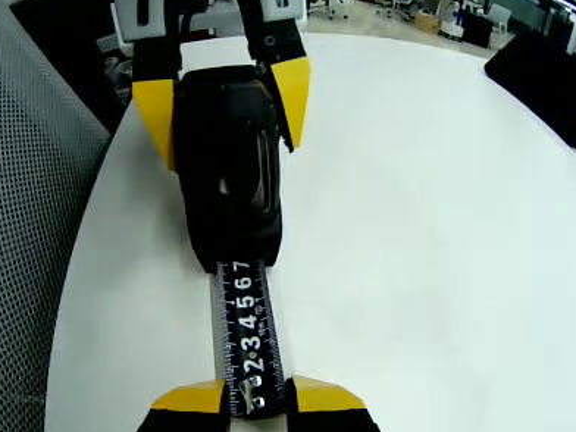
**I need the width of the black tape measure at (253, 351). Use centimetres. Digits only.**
2.2

